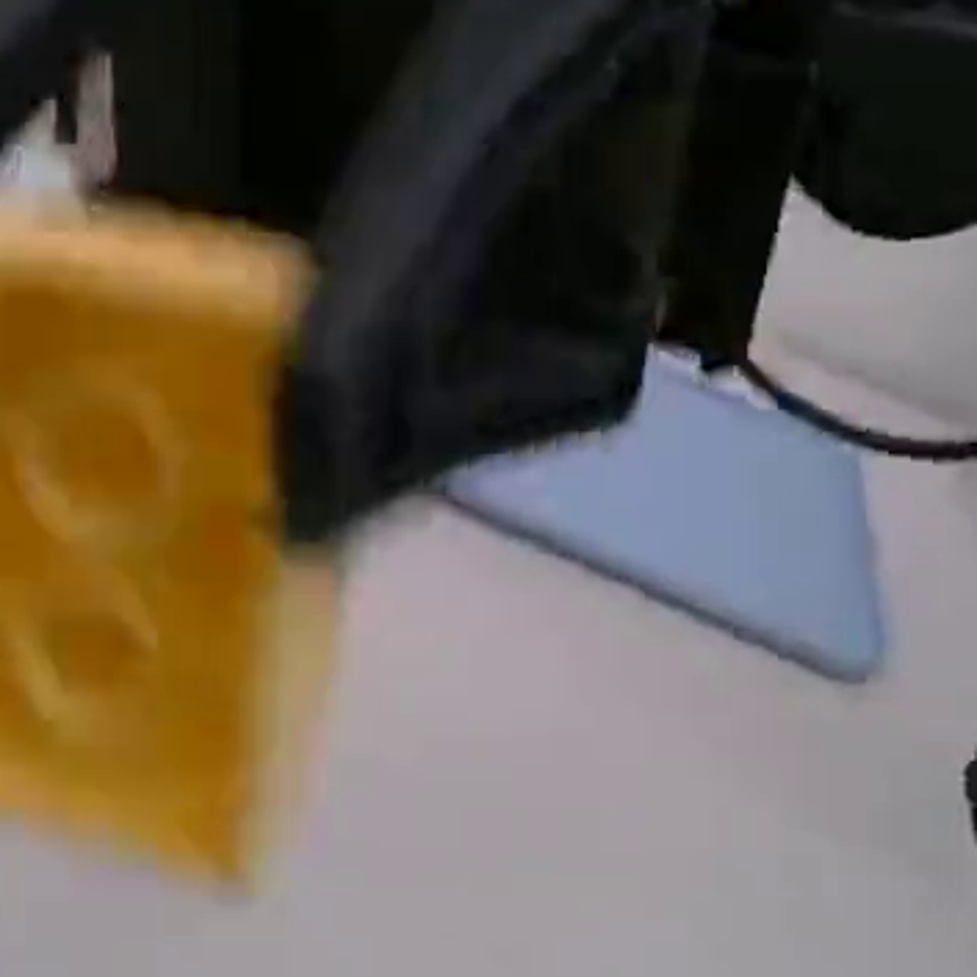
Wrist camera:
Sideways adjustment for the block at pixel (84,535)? left: 2.5 centimeters
